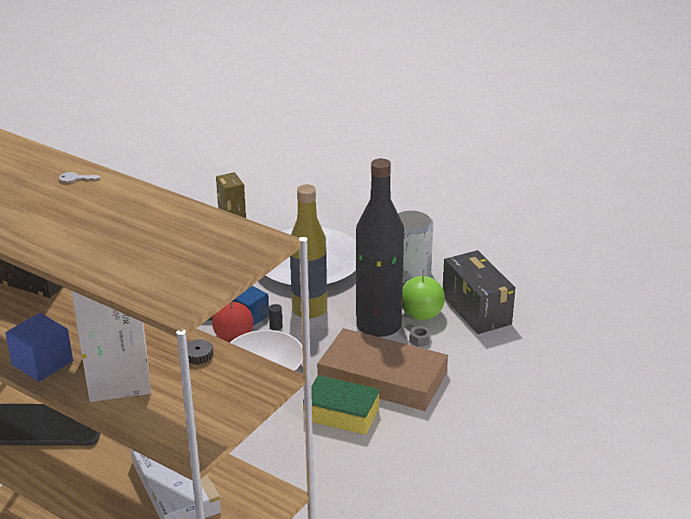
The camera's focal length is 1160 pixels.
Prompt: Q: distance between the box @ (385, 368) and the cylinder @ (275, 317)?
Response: Looks like 0.23 meters.

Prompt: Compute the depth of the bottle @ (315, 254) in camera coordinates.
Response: 1.87 meters or so.

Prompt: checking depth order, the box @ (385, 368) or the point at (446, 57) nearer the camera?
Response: The box @ (385, 368).

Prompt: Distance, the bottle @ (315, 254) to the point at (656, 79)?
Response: I get 1.23 meters.

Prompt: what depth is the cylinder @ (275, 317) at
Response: Its depth is about 1.89 meters.

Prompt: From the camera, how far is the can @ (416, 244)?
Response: Maybe 1.96 meters.

